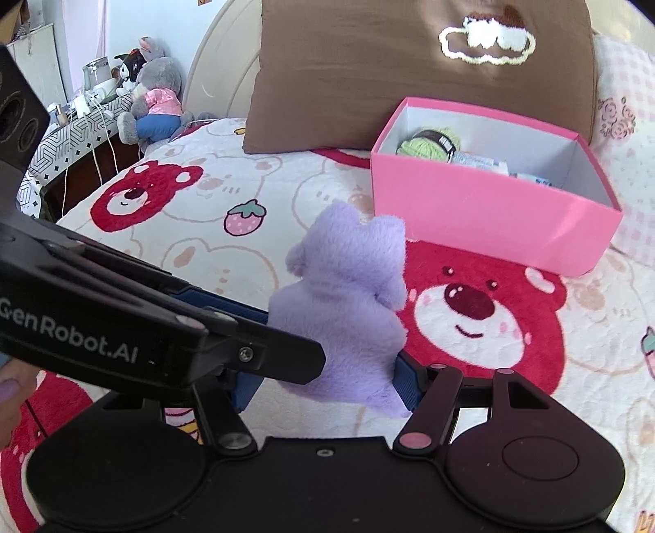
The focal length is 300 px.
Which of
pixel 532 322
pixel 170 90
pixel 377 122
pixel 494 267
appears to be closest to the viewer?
pixel 532 322

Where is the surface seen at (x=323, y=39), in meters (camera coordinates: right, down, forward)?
(0.000, -0.431, 0.409)

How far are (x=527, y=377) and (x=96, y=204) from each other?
29.33 inches

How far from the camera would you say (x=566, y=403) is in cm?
19.4

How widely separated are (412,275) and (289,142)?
14.18 inches

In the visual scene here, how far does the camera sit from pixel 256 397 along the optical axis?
0.238m

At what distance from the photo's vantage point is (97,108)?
30.28 inches

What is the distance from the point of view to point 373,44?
379 millimetres

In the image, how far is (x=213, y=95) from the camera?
0.800m

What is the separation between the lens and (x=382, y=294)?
5.48 inches

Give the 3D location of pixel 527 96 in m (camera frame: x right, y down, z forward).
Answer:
(0.300, -0.277, 0.310)

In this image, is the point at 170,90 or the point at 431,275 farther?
the point at 170,90

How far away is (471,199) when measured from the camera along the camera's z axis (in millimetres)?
276

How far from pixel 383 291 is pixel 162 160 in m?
0.654

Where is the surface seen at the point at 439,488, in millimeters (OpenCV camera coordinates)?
(20, 35, 42)

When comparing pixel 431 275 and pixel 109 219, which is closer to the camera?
pixel 431 275

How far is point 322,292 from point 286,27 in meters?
0.592

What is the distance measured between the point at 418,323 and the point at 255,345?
21.2cm

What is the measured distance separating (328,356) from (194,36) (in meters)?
1.148

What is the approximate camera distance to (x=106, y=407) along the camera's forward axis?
61mm

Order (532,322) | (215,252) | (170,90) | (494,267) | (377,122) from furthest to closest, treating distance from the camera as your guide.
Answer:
(170,90)
(377,122)
(215,252)
(494,267)
(532,322)

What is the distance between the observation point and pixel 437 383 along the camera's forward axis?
0.287 ft

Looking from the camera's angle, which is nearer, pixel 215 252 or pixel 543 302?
pixel 543 302
